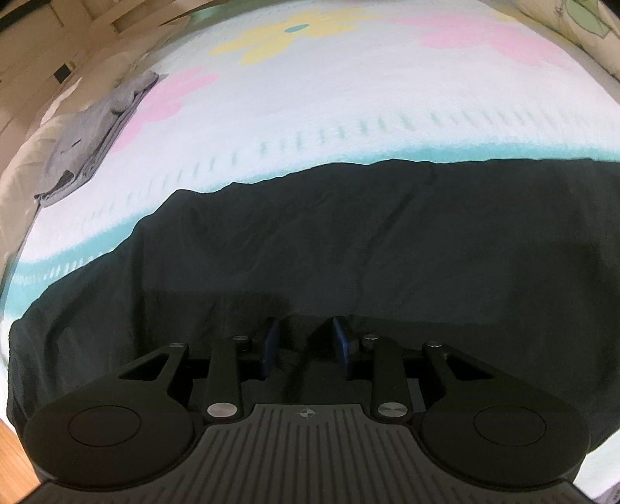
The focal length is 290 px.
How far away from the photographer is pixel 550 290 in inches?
5.27

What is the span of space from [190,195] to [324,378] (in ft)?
0.595

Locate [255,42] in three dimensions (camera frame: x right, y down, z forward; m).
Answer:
(-0.107, -0.414, 0.426)

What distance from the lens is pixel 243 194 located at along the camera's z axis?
21.4 centimetres

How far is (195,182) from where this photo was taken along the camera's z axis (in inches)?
10.32

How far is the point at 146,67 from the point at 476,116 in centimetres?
80.4

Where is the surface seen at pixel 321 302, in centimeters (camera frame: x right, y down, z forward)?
(0.5, 2.1, 16.1)

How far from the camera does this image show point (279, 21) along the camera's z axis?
47.0 cm

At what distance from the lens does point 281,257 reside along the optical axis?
7.07 inches

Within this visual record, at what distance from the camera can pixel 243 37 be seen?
0.465 metres

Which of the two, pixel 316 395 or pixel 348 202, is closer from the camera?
pixel 316 395

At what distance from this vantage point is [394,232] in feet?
0.566

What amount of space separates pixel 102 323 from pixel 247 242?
0.129 meters

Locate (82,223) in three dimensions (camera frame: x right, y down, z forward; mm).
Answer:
(-304, -55, 296)

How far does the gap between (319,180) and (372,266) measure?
7.6 cm

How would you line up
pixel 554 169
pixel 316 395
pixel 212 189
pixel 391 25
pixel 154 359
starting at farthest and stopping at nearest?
pixel 391 25 > pixel 212 189 > pixel 554 169 > pixel 316 395 > pixel 154 359

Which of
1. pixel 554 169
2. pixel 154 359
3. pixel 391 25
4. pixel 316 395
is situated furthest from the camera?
pixel 391 25

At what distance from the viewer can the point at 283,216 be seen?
195 millimetres

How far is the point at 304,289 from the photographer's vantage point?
0.167 m

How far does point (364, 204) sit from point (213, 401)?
0.151m

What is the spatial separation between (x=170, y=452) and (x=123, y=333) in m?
0.160

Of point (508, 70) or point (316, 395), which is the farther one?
point (508, 70)
